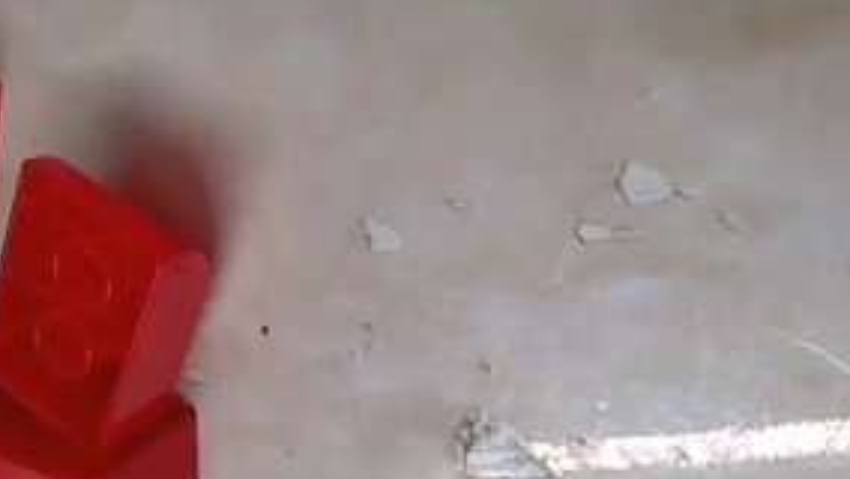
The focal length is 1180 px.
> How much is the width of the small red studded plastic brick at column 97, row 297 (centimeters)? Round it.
4
